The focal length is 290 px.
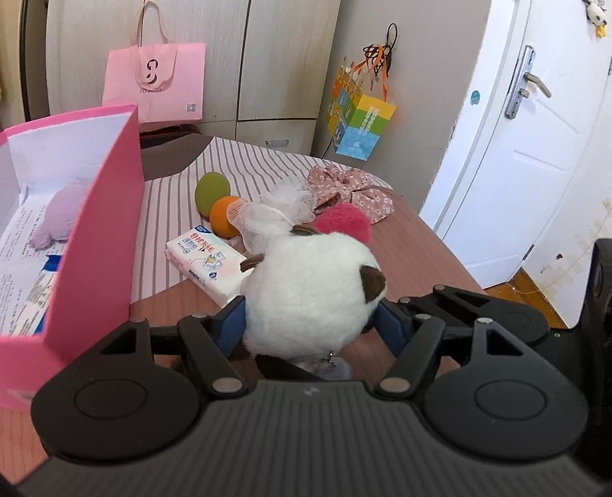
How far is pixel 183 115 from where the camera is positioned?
713mm

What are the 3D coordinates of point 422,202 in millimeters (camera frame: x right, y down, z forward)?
(293, -84, 688)

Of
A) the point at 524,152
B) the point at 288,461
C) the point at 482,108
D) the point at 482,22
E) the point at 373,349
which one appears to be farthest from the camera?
the point at 524,152

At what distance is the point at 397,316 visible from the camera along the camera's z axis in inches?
4.71

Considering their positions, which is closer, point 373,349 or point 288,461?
point 288,461

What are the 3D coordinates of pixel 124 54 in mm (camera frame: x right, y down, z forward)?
(-541, -533, 579)

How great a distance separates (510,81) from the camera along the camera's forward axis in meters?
0.491

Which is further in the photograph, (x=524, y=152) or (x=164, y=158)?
(x=524, y=152)

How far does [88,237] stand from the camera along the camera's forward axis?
118 mm

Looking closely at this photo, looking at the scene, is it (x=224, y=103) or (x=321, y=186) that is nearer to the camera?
(x=321, y=186)

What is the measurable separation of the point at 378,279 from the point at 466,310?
0.060 metres

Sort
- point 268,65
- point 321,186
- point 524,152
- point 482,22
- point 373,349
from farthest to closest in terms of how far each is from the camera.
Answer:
point 268,65, point 524,152, point 482,22, point 321,186, point 373,349

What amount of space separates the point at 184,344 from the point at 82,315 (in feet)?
0.227

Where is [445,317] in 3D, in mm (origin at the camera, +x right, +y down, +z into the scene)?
(76, 45, 140)

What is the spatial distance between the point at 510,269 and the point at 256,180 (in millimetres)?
1407

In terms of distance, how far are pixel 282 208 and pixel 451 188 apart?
58.7 centimetres

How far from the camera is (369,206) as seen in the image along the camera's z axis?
327 millimetres

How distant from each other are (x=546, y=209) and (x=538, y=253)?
32.0 centimetres

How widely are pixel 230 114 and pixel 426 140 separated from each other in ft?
2.245

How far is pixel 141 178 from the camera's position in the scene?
295 mm

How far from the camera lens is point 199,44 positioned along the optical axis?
26.13 inches

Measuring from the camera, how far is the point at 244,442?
4.2 cm

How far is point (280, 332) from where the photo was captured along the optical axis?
132 mm
